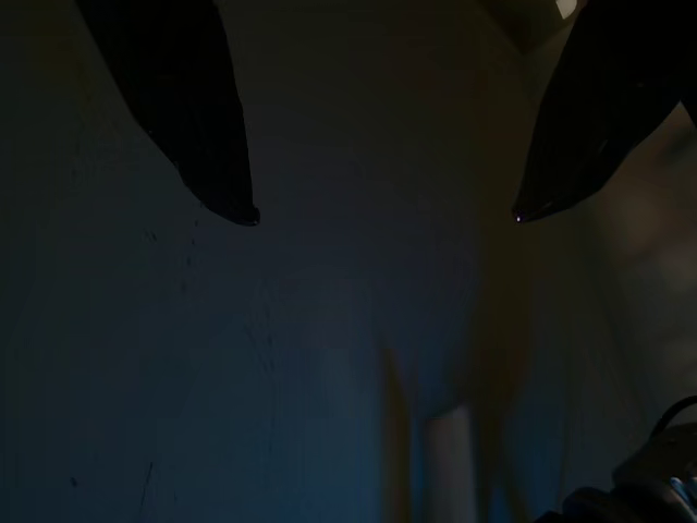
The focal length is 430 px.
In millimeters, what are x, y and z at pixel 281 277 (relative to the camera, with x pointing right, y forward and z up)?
(-39, 253, -5)

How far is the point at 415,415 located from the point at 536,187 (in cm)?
23.3

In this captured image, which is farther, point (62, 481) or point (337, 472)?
point (337, 472)

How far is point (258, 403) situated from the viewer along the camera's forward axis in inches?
8.65

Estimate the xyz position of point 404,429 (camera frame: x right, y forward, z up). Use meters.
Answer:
(0.038, 0.288, -0.107)

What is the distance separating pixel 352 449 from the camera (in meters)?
0.255

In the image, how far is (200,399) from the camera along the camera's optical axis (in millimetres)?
199

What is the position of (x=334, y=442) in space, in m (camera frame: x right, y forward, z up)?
(-0.008, 0.247, -0.100)

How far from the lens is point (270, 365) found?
23.2 centimetres

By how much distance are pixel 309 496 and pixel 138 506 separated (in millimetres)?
88

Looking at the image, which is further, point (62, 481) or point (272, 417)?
point (272, 417)

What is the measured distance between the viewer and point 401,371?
0.988 feet

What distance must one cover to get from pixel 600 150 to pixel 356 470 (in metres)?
0.227

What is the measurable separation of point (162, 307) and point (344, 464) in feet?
0.444

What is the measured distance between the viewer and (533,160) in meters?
0.098

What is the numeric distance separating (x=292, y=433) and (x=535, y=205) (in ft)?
0.592

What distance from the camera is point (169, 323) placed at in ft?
0.656

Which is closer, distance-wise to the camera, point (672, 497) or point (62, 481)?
point (62, 481)

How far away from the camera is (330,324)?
0.269 meters

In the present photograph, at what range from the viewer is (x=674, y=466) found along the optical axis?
0.234m
